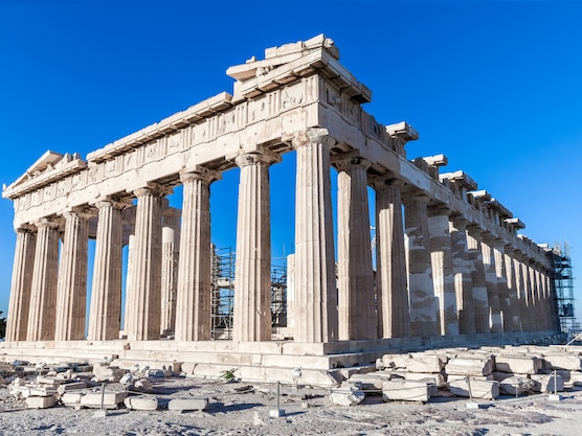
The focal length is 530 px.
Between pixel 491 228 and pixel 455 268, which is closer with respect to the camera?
pixel 455 268

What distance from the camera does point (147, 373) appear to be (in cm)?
1705

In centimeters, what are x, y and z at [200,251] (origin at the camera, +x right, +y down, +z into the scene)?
(-386, 143, 2260)

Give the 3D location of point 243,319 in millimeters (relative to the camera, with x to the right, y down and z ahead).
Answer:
(-1731, 3686, 19265)

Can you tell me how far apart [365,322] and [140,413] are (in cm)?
1065

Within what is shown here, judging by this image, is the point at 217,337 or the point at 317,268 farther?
the point at 217,337

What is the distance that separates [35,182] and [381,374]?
88.4 feet

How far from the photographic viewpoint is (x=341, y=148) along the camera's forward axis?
67.8 ft

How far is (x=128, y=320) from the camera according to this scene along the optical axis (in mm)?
25035

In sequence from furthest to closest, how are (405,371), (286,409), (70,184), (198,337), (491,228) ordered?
1. (491,228)
2. (70,184)
3. (198,337)
4. (405,371)
5. (286,409)

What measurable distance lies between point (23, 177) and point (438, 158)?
2621 centimetres

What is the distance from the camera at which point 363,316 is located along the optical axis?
2003cm

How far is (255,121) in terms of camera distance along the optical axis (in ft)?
67.2

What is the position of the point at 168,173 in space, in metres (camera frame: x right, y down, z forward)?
(-5.64, -2.06, 24.27)

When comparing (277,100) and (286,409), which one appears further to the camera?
(277,100)

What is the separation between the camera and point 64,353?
83.4 ft

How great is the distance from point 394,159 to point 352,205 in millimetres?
4104

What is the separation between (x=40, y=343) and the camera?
2918 centimetres

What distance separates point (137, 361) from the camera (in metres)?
21.0

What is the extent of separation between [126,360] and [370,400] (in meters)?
12.1

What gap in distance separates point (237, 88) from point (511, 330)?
88.3ft

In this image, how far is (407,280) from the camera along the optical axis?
25369 millimetres

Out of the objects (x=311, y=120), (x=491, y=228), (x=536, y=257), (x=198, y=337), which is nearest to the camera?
(x=311, y=120)
